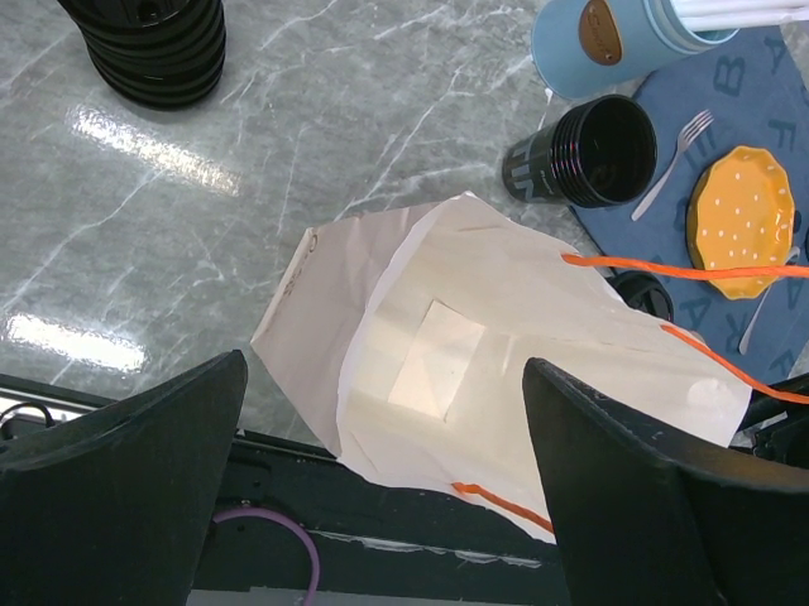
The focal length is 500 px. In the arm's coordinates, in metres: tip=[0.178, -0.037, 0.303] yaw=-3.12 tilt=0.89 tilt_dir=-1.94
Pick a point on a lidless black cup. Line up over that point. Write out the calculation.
Lidless black cup: at (594, 160)
Spot straight below the gripper: (336, 342)
Error right in the picture: about 0.306 m
Error up in the picture: about 0.131 m
Picture right, in the arm's axes = (cos(yaw), sin(yaw)) = (cos(-3.12), sin(-3.12)) = (-1.000, -0.022)
Picture up, in the arm's axes = (-sin(yaw), cos(yaw)) = (0.022, -1.000)
Move = error right * picture right + error up * picture up = 0.306 * (-1.000, -0.022) + 0.131 * (0.022, -1.000) = (-0.303, -0.138) m
Goal = tip + move = (0.178, -0.037) + (-0.303, -0.138) = (-0.125, -0.175) m
Length of the move = sqrt((-0.303)^2 + (-0.138)^2) = 0.333 m
Already lined up (within 0.02 m)? 0.333 >= 0.02, so no
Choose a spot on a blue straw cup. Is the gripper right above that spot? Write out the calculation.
Blue straw cup: at (590, 44)
Spot straight below the gripper: (336, 342)
Error right in the picture: about 0.291 m
Error up in the picture: about 0.233 m
Picture right, in the arm's axes = (cos(yaw), sin(yaw)) = (cos(-3.12), sin(-3.12)) = (-1.000, -0.022)
Picture up, in the arm's axes = (-sin(yaw), cos(yaw)) = (0.022, -1.000)
Move = error right * picture right + error up * picture up = 0.291 * (-1.000, -0.022) + 0.233 * (0.022, -1.000) = (-0.286, -0.239) m
Goal = tip + move = (0.178, -0.037) + (-0.286, -0.239) = (-0.108, -0.276) m
Length of the move = sqrt((-0.286)^2 + (-0.239)^2) = 0.373 m
Lined up (within 0.02 m)? 0.373 >= 0.02, so no
